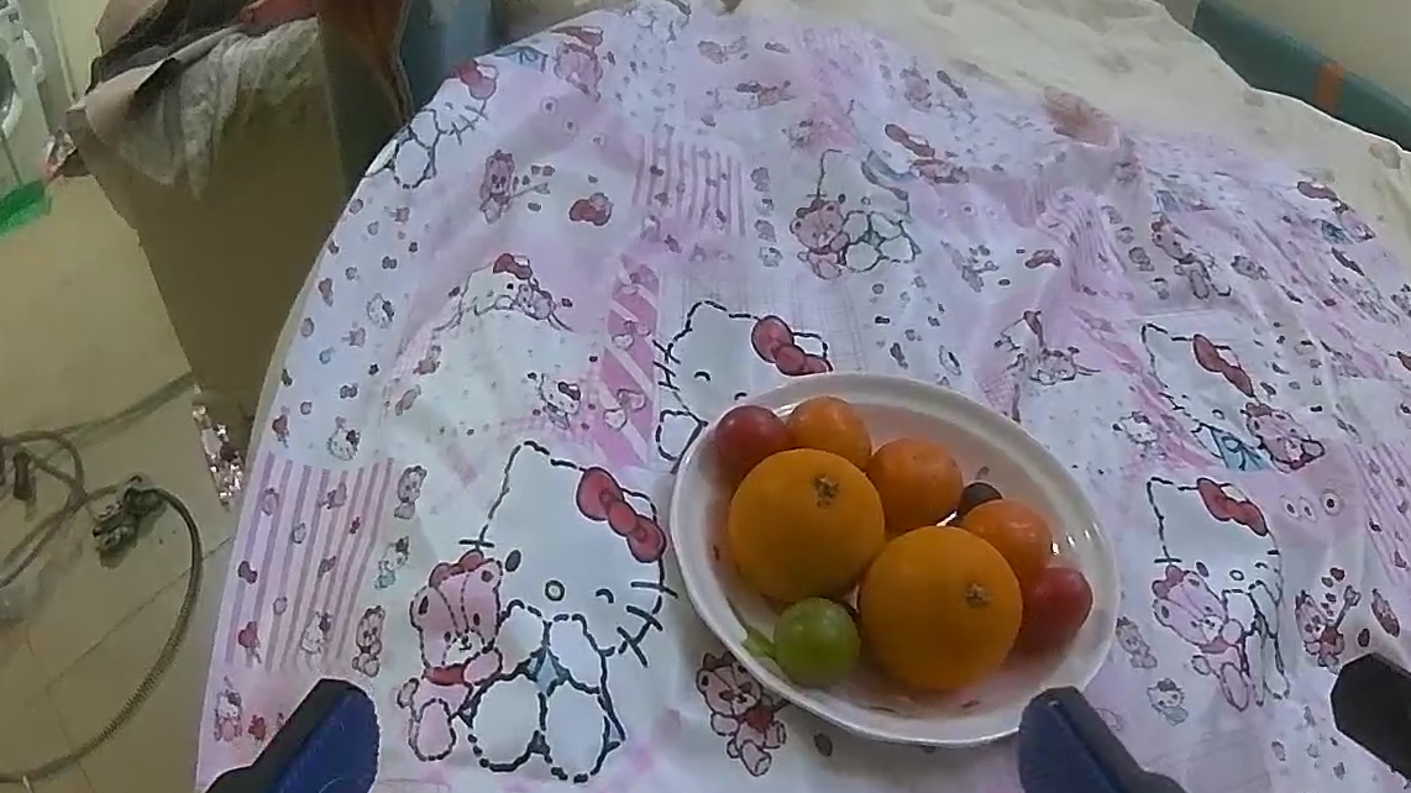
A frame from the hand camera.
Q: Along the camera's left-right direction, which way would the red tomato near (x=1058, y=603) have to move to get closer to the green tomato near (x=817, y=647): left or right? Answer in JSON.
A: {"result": "left"}
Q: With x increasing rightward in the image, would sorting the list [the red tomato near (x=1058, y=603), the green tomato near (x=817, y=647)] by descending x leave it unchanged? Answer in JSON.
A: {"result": "yes"}
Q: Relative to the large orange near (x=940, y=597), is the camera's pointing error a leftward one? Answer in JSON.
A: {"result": "yes"}
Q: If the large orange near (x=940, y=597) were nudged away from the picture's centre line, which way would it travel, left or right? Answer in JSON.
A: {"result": "right"}
